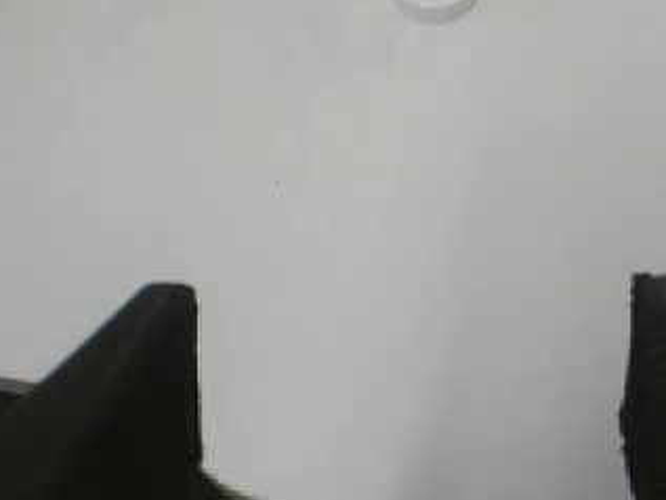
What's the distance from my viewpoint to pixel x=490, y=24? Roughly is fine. 374 mm.
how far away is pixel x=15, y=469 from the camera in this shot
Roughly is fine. 85 mm.
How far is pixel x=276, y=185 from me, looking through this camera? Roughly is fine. 348 mm.
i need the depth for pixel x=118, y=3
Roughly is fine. 392 mm.
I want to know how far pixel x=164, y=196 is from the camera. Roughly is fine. 349 mm.
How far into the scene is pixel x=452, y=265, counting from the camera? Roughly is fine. 329 mm.
